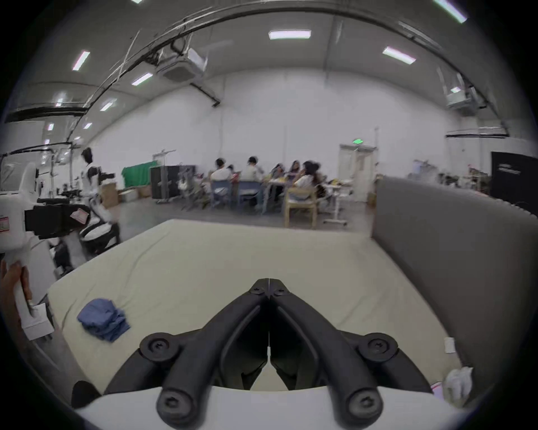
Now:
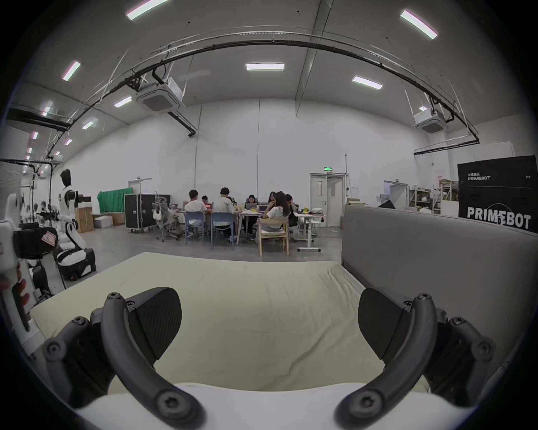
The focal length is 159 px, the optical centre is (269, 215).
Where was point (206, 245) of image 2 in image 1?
[232, 214]
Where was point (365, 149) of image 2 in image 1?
[396, 125]
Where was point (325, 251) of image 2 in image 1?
[351, 225]
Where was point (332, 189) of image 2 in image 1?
[361, 163]
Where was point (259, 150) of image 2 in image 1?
[287, 120]
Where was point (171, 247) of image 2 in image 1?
[196, 216]
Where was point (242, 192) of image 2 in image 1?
[270, 162]
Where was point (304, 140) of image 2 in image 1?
[333, 110]
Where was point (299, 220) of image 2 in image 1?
[327, 192]
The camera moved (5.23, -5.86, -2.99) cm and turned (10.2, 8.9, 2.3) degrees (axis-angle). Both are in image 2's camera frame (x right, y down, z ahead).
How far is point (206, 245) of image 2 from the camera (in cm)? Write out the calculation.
Match in image 1: (232, 214)
Lens distortion: small
With the camera's turn undone = (232, 214) rotated by (-10.2, -8.9, -2.3) degrees = (204, 245)
Disparity in x = 204 − 206 = -2 px, too small to triangulate
Depth by eye ≈ 352.8 cm
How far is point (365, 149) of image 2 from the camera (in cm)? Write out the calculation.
Match in image 1: (396, 125)
Lens distortion: too large to triangulate
Depth by eye ≈ 596.1 cm
